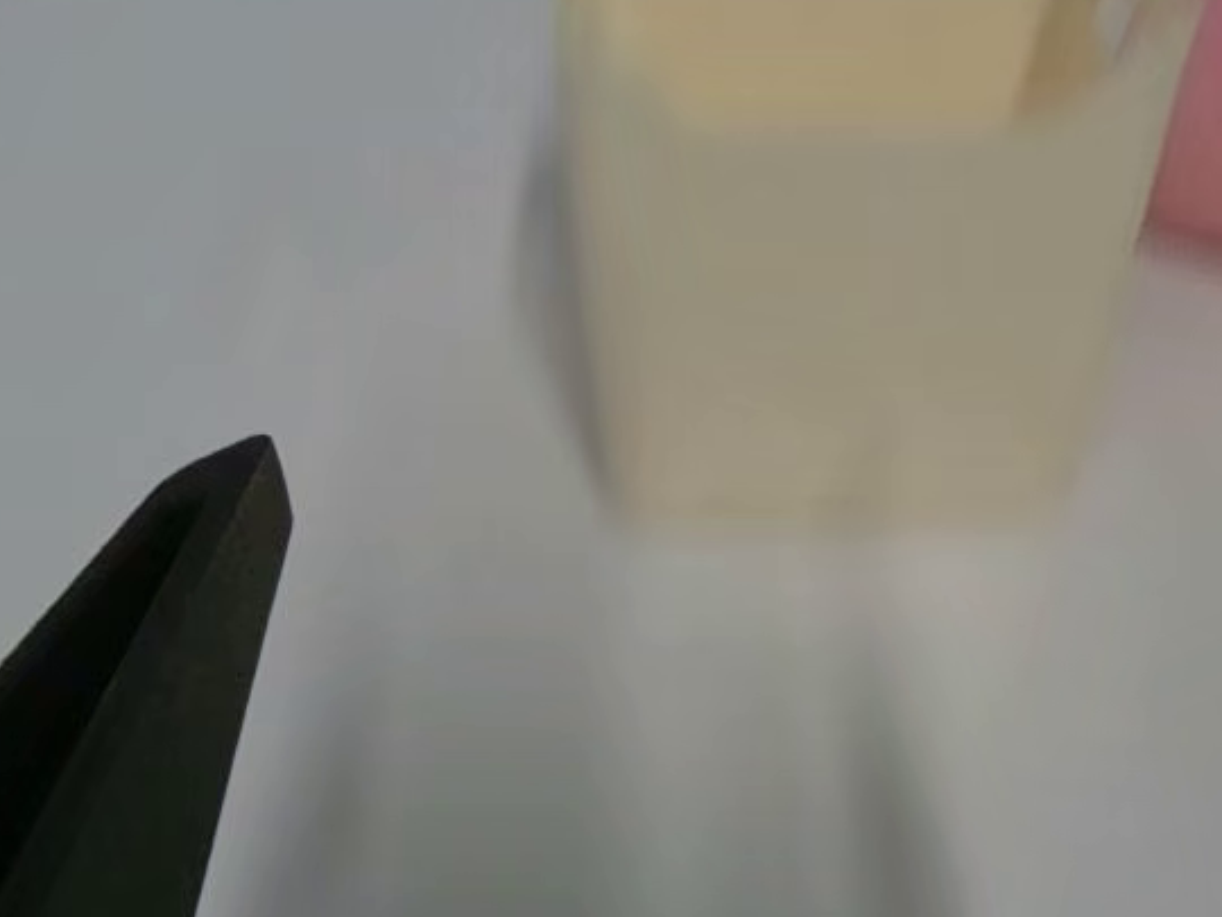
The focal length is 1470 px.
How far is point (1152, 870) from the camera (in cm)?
28.3
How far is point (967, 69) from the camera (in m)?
0.344
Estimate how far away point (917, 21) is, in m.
0.340
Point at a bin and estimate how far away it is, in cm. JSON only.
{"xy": [870, 82], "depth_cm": 34.8}
